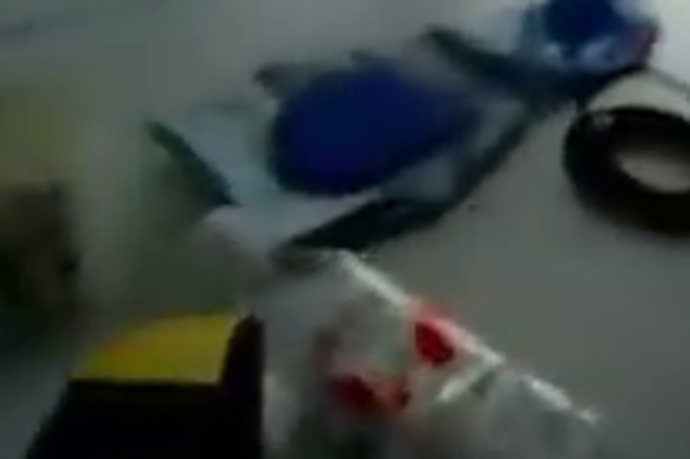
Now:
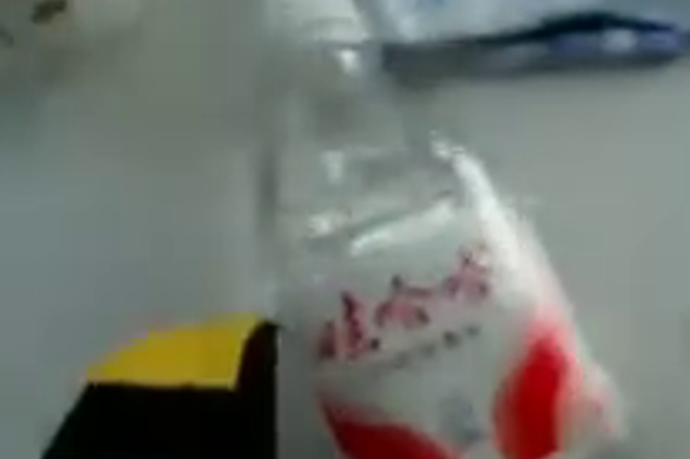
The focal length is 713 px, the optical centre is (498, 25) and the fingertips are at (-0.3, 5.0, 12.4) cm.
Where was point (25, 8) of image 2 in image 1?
[51, 266]
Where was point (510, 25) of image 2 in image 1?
[331, 220]
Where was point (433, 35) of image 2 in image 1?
[290, 237]
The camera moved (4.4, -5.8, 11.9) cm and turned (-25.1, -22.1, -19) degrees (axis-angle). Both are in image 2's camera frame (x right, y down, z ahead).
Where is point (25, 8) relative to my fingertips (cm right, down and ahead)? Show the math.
Same point in image 1: (51, 266)
Lens distortion: too large to triangulate
Depth ≈ 14.2 cm
Right of the camera ≈ -11.2 cm
Down from the camera ≈ -0.4 cm
From the fingertips = (right, down, depth) - fingertips = (-11.2, -0.4, 14.2) - (-0.3, 5.0, 12.4) = (-10.9, -5.4, 1.8) cm
Between the fingers? no
